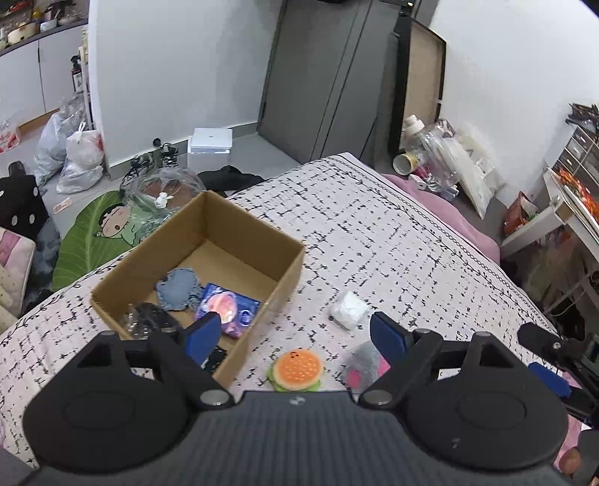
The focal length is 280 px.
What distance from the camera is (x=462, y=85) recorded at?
726 millimetres

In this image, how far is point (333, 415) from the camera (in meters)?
0.053

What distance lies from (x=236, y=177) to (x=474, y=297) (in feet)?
3.289

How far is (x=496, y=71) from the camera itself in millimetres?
604

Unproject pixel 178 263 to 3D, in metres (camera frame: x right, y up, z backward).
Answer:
(-0.158, -0.018, -0.351)

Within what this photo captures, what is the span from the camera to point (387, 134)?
2.273 ft

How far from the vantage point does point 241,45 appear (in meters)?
1.071

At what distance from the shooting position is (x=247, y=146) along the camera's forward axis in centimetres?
146.6

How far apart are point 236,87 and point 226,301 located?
1321 millimetres

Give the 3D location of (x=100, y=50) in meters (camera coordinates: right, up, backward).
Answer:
(-0.734, 0.749, -0.635)

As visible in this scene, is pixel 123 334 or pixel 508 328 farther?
pixel 508 328

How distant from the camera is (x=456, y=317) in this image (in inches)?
15.40

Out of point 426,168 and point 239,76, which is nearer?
point 426,168

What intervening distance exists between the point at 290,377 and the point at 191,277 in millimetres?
174

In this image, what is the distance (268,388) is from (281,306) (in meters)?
0.105

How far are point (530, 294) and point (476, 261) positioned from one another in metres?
0.472

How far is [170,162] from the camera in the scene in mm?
1078

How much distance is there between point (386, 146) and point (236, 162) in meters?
0.854

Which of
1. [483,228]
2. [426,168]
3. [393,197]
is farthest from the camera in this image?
[426,168]

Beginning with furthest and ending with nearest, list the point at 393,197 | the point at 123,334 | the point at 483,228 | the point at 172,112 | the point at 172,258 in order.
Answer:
the point at 172,112, the point at 483,228, the point at 393,197, the point at 172,258, the point at 123,334

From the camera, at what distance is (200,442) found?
43 mm

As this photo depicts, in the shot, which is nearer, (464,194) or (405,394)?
(405,394)

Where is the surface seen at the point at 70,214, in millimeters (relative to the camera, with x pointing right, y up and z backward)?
(-959, 150, -887)
